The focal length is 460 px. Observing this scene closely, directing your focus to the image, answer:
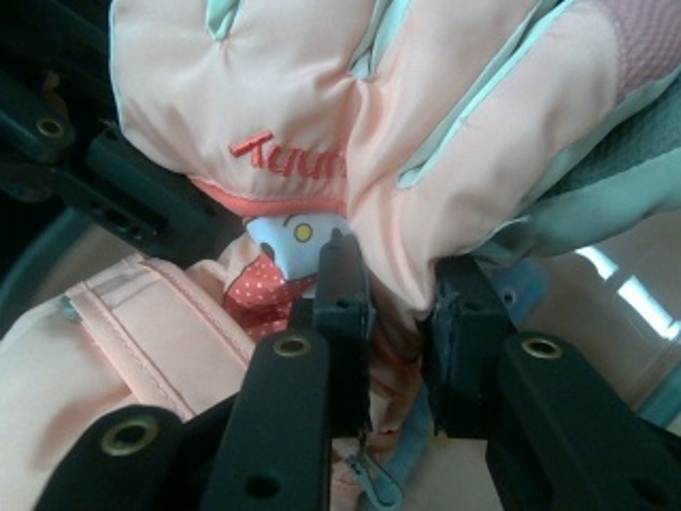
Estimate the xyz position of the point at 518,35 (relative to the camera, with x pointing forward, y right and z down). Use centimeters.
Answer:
(7.3, 2.8, -3.5)

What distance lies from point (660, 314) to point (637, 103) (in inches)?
4.63

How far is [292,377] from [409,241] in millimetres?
36

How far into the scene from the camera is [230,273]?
0.099 metres

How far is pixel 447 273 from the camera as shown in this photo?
0.276ft

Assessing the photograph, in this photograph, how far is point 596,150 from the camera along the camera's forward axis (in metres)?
0.082

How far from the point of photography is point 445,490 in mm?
161

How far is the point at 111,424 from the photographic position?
0.056m

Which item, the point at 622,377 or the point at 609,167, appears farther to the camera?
the point at 622,377

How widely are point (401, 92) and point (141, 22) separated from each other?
0.063 meters

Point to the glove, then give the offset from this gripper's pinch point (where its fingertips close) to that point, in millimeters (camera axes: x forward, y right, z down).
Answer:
(339,118), offset (-26, -10, -34)

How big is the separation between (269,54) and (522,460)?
8.5cm

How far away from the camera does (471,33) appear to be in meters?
0.073

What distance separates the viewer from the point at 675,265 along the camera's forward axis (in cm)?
16.6

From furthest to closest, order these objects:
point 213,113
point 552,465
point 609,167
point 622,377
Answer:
point 622,377 > point 213,113 > point 609,167 > point 552,465

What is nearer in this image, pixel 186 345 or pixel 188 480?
pixel 188 480

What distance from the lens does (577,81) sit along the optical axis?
69 millimetres

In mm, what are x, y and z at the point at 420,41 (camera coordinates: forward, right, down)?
(76, 13, -35)
